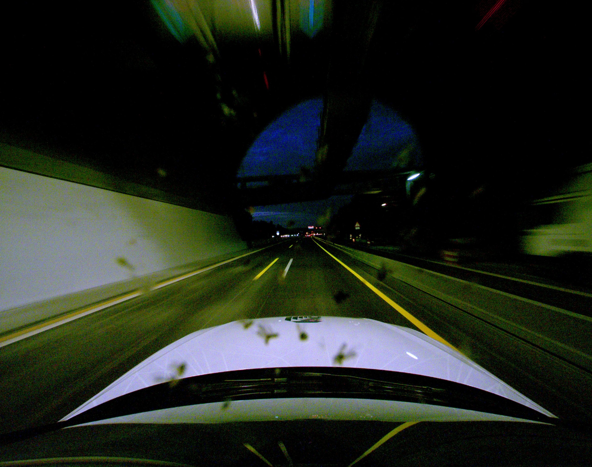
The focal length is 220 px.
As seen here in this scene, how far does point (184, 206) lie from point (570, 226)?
14406 mm

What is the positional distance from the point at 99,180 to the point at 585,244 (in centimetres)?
1330

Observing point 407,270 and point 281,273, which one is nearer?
point 407,270

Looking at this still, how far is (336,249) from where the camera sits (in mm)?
20439

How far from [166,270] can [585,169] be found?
1356cm

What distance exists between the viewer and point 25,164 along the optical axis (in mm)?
4901

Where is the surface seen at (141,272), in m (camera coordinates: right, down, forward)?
(-6.06, 1.53, 8.46)

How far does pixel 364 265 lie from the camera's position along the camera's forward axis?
398 inches

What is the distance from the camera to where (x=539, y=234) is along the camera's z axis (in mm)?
6636

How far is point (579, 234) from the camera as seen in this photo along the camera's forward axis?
5.65 metres

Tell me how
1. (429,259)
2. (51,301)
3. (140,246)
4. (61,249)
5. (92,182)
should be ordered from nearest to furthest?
(51,301)
(61,249)
(92,182)
(140,246)
(429,259)

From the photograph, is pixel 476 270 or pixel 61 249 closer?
pixel 61 249

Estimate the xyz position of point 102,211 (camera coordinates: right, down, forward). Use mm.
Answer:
(-6274, -636, 7017)

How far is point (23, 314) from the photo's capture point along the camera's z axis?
4349 millimetres

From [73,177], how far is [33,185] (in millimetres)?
915

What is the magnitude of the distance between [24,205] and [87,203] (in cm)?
145

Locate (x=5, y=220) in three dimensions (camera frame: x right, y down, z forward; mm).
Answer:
(-6353, -244, 4777)

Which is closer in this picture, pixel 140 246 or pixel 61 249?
pixel 61 249

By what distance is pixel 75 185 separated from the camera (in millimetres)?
6069

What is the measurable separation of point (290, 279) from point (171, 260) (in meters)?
6.51

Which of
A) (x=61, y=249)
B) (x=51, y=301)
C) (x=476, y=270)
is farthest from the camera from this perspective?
(x=476, y=270)

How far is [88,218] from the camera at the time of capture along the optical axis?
658cm

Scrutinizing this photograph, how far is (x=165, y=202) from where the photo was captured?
9975 millimetres
